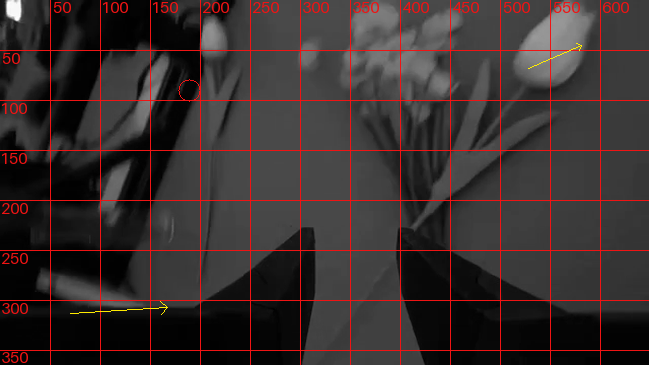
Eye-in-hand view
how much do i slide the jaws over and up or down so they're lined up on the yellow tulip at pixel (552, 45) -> 123mm right and 64mm up
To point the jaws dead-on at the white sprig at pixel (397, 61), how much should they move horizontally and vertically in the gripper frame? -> 40mm right and 55mm up
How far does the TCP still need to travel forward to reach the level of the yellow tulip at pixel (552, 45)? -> 115mm
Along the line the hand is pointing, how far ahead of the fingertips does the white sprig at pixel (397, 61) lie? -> 158mm
